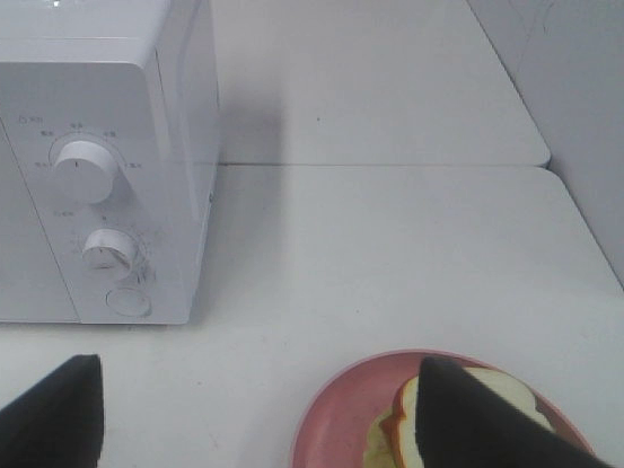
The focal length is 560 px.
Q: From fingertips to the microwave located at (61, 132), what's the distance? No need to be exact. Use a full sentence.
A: Measured at the fingertips, my distance to the microwave is 27 cm.
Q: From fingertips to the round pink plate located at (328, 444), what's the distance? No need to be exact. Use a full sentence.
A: Measured at the fingertips, my distance to the round pink plate is 31 cm.
